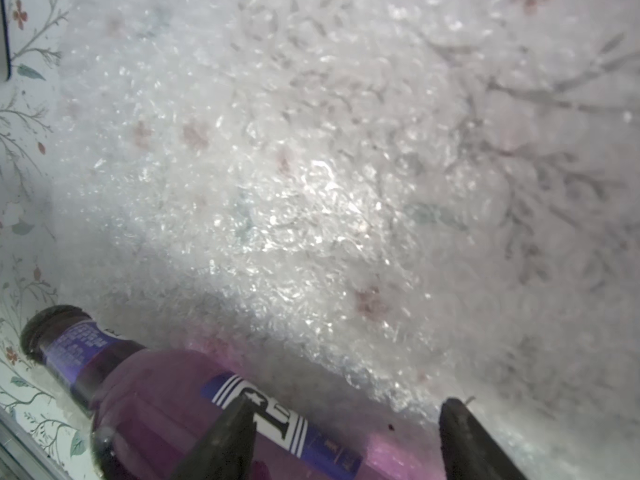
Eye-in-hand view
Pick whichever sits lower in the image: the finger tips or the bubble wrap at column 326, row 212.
The finger tips
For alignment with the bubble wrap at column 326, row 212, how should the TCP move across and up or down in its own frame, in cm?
0.9 centimeters left, then 4.2 centimeters up
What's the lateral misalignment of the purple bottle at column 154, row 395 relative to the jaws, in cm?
7.3 centimeters left
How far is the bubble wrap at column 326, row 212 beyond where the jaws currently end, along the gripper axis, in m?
Approx. 0.051 meters
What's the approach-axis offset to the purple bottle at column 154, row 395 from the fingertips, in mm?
Approx. 19 millimeters
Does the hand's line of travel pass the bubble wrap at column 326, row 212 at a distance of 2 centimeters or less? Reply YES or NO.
NO
